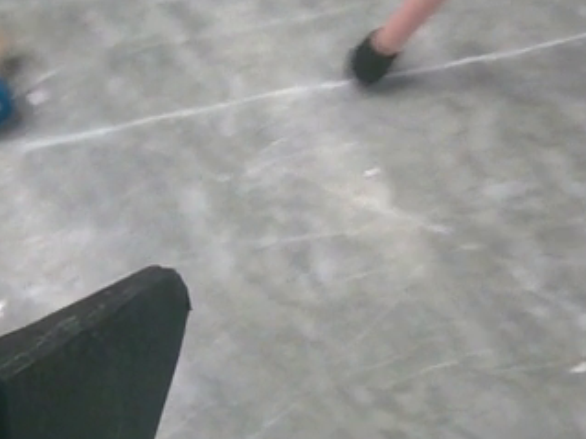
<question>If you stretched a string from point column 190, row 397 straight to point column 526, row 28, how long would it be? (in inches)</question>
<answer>Straight line: 9.2 in.</answer>
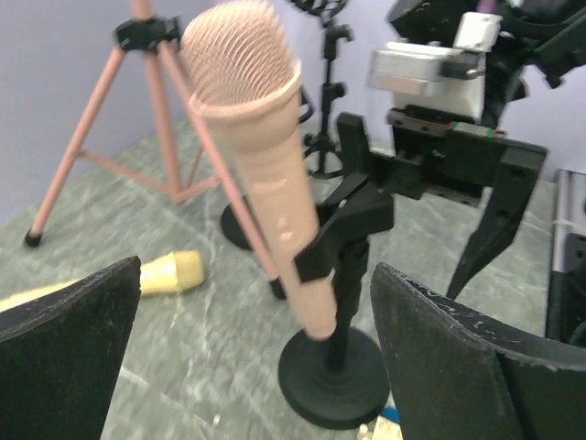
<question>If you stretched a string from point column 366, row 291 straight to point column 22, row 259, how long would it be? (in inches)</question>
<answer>Straight line: 17.8 in.</answer>
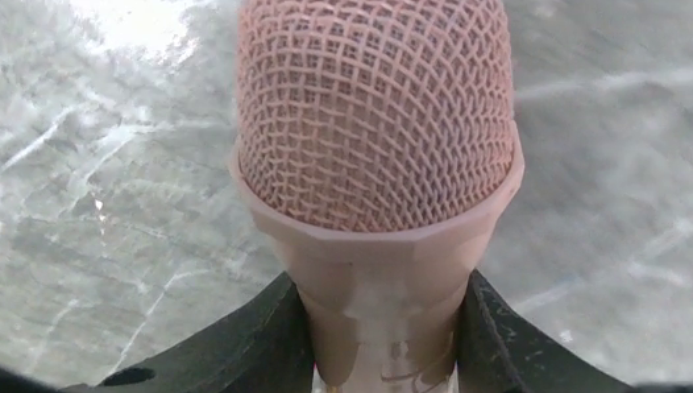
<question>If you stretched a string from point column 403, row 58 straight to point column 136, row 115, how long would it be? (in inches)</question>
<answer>Straight line: 4.0 in.</answer>
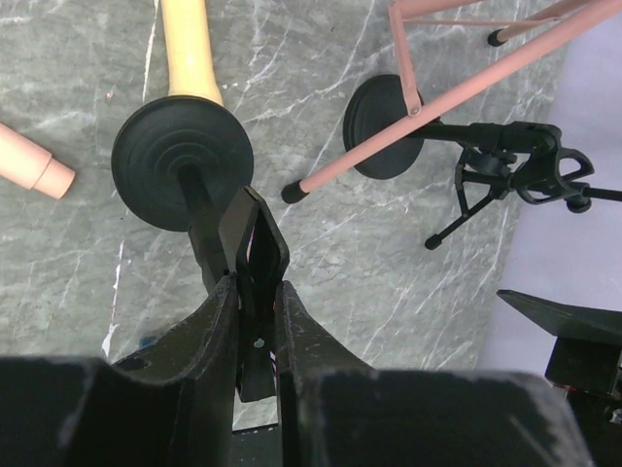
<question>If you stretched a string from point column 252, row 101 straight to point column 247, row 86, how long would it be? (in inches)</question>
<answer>Straight line: 0.6 in.</answer>
